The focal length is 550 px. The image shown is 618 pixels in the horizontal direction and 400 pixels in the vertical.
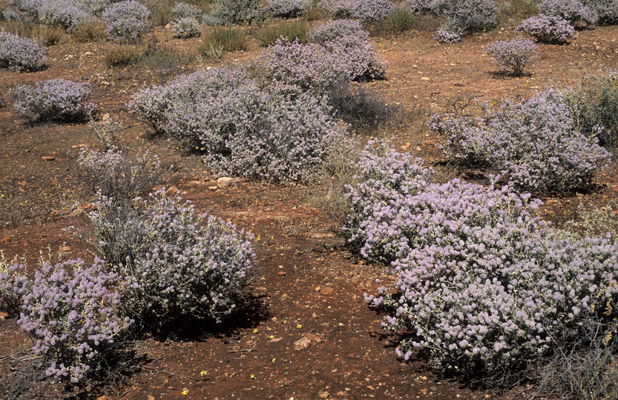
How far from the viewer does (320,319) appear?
4023 mm

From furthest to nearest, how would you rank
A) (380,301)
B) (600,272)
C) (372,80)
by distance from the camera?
(372,80) > (380,301) > (600,272)

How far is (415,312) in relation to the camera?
3.71 m

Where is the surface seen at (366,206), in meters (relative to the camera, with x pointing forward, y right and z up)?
(4.66, 0.49, -0.05)

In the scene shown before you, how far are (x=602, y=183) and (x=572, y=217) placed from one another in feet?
3.61

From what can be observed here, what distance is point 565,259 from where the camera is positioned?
10.7 ft

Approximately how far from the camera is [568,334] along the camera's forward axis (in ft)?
10.1

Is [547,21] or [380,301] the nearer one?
[380,301]

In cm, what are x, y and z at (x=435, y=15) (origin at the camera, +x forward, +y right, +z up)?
(1403, 321, 470)

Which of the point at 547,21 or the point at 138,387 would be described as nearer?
the point at 138,387

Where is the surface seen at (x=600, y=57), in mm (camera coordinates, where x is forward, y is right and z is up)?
(11219, 5939, 2909)

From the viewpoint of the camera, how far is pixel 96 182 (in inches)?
252

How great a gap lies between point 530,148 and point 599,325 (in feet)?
10.8

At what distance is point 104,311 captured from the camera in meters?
3.41

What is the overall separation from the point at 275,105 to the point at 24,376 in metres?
4.99

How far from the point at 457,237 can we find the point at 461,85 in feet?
22.1

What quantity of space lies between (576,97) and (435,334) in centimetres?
488

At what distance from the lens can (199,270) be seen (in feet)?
12.4

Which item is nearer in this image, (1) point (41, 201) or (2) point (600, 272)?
(2) point (600, 272)

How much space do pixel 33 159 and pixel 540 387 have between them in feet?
24.0

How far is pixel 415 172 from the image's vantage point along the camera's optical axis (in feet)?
16.2

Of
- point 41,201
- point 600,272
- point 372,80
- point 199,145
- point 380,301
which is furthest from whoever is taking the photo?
point 372,80

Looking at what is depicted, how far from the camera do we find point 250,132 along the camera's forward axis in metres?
7.14
